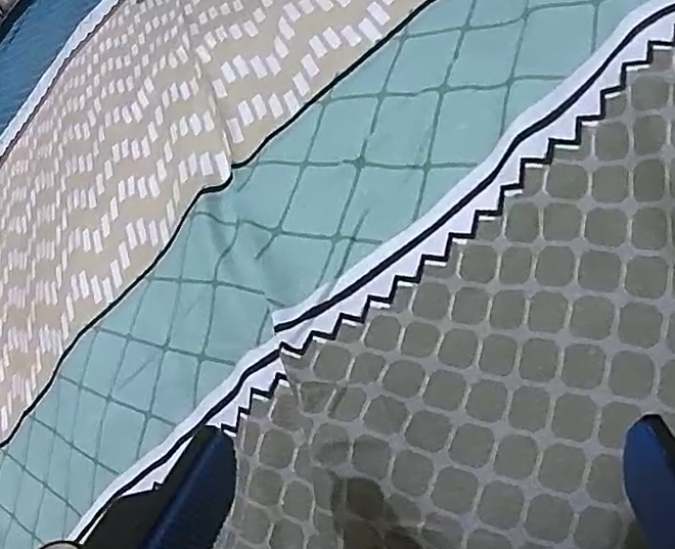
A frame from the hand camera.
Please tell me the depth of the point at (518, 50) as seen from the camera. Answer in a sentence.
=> It's about 18.1cm away.
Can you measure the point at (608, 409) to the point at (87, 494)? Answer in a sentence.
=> My estimate is 20.7cm.
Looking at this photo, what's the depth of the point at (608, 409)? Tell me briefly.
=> Close to 13.3cm.
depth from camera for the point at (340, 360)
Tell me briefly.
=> Somewhere near 18.0cm.
